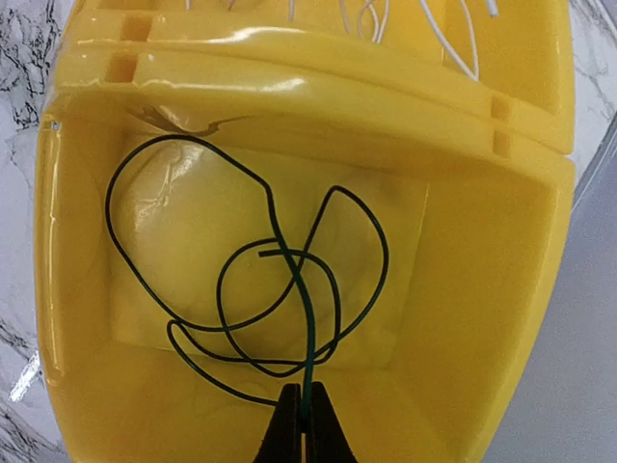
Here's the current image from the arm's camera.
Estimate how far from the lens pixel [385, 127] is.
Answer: Around 66mm.
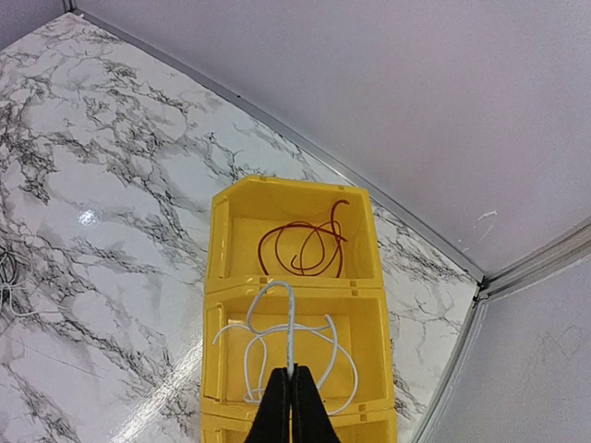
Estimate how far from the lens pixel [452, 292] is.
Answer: Around 412mm.
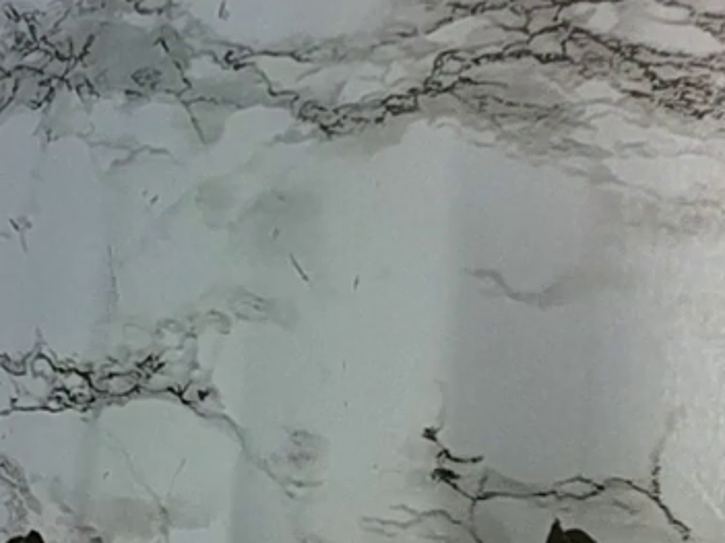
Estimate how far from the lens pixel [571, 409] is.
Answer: Around 148mm.
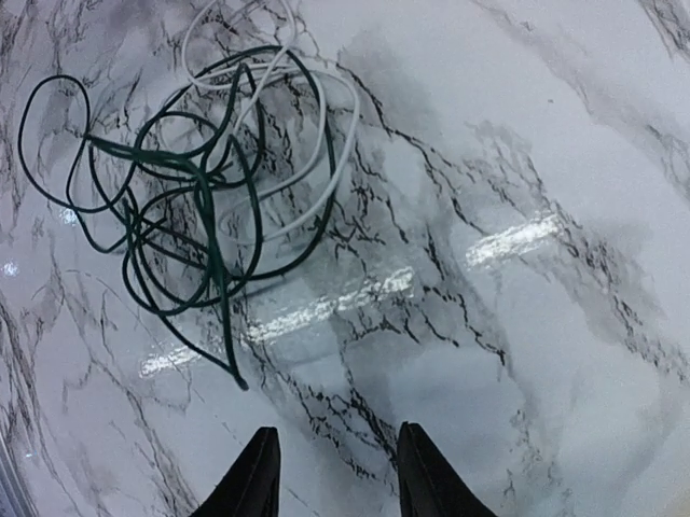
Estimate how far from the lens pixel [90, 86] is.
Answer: Around 172mm.
